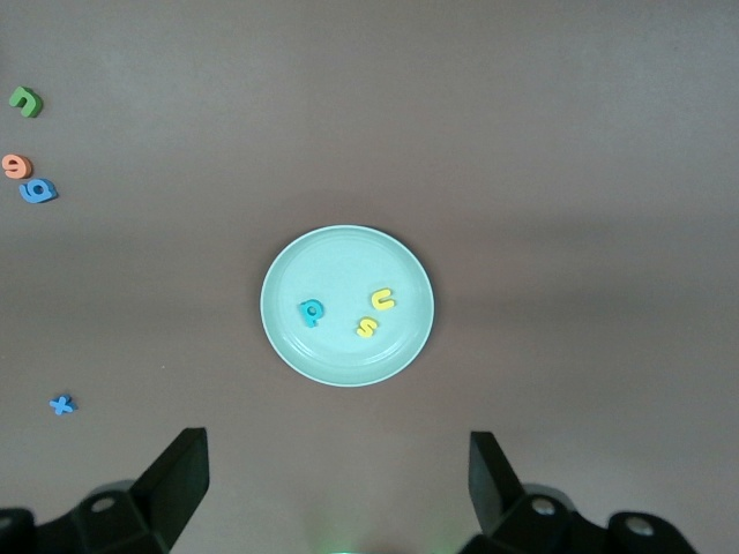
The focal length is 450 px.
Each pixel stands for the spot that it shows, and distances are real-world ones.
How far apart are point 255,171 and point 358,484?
43.7 cm

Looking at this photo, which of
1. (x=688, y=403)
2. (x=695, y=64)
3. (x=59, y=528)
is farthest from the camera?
(x=688, y=403)

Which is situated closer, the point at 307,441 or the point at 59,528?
the point at 59,528

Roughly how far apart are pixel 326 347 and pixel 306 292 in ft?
0.245

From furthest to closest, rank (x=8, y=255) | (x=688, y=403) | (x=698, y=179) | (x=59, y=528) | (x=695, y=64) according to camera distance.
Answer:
1. (x=688, y=403)
2. (x=8, y=255)
3. (x=698, y=179)
4. (x=695, y=64)
5. (x=59, y=528)

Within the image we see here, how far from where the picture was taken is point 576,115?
1.514 feet

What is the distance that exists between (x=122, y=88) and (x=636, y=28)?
1.718 feet

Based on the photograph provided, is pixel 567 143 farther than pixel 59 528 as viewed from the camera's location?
Yes

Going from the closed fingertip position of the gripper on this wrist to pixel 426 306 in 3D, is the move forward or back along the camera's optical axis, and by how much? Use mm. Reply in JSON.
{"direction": "forward", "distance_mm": 347}

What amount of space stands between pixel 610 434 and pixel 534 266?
262 mm

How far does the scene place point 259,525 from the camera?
646mm

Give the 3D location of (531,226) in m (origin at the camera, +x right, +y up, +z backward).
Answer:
(0.178, 0.058, -0.499)

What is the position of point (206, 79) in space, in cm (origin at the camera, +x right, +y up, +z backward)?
(-17.2, 20.6, -45.8)

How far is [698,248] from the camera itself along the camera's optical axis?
0.501m

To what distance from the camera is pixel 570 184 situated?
1.584 feet

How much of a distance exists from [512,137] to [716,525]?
2.017ft

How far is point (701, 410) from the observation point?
565 mm

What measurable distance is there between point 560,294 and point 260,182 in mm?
367

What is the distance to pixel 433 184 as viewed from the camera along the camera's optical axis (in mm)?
487

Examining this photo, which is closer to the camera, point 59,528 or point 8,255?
point 59,528

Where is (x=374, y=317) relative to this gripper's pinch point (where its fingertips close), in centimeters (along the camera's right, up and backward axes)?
(1.4, 1.3, -36.9)

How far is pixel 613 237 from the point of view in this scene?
0.500 meters

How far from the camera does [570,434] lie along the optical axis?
1.911 ft

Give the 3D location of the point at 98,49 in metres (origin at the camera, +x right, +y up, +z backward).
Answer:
(-0.279, 0.235, -0.451)

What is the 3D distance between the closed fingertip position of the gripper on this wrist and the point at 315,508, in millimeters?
545

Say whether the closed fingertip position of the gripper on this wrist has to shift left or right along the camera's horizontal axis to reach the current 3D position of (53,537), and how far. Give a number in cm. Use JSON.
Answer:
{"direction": "left", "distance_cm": 6.2}

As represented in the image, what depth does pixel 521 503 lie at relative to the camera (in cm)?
10.7
